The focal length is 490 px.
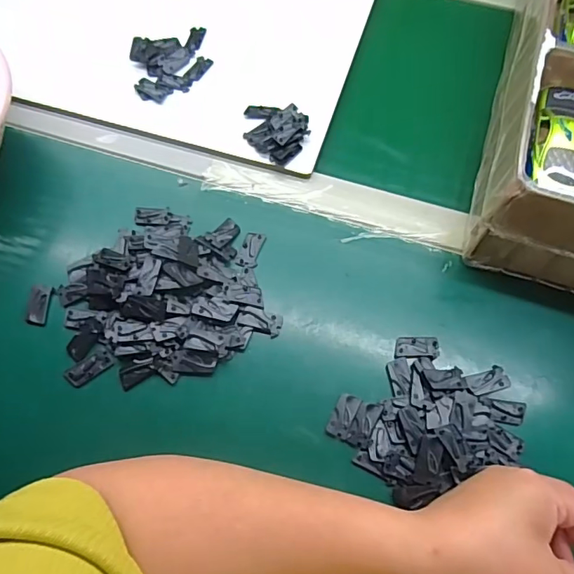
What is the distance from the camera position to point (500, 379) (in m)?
0.38

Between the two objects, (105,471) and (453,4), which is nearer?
(105,471)

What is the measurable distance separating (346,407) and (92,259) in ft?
0.79

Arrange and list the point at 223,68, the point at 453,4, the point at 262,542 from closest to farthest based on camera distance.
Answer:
the point at 262,542
the point at 223,68
the point at 453,4

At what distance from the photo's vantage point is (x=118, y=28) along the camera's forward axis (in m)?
0.52

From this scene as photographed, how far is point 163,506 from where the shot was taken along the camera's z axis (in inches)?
10.79

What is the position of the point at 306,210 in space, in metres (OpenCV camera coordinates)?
(0.018, -0.070, 0.446)

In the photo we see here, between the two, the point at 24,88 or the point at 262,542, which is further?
the point at 24,88

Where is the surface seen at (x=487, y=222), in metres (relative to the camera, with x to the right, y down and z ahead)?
(0.152, -0.049, 0.374)

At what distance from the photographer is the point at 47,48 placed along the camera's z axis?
491 millimetres

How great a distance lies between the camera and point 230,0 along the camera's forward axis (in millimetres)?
546

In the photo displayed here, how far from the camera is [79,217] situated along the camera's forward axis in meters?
0.45

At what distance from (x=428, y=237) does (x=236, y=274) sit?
17.3 cm

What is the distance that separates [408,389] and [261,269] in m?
0.15

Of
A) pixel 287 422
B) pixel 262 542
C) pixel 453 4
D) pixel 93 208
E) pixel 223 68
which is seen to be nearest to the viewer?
pixel 262 542

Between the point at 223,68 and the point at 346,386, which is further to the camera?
the point at 223,68

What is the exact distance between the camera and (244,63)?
0.50 metres

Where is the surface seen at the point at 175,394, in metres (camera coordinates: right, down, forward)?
(-0.085, 0.081, 0.374)

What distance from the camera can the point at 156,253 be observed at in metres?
0.40

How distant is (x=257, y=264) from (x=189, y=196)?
9.3cm

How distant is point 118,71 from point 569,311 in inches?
18.73

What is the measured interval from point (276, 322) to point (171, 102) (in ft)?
0.82

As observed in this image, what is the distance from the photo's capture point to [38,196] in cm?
44.8
